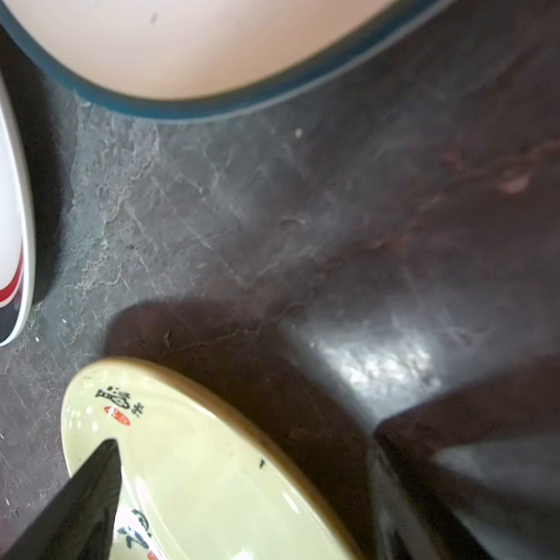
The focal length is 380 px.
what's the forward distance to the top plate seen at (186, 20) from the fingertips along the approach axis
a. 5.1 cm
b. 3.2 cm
b
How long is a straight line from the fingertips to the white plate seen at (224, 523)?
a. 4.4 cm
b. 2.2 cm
a
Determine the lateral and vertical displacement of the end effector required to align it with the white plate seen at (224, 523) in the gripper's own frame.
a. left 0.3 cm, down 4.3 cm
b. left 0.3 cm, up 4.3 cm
a
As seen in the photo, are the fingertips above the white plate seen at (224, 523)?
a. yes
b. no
a
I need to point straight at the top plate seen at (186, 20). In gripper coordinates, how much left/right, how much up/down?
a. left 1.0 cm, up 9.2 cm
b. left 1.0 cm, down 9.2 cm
a
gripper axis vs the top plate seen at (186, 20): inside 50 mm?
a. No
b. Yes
a
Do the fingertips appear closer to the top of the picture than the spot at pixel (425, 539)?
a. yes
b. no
a
